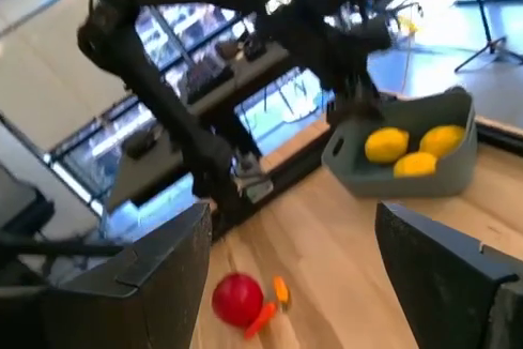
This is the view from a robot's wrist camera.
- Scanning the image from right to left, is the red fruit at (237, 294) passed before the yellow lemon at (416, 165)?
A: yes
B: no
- B
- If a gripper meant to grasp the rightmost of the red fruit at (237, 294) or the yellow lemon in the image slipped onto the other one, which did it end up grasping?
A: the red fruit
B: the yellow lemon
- A
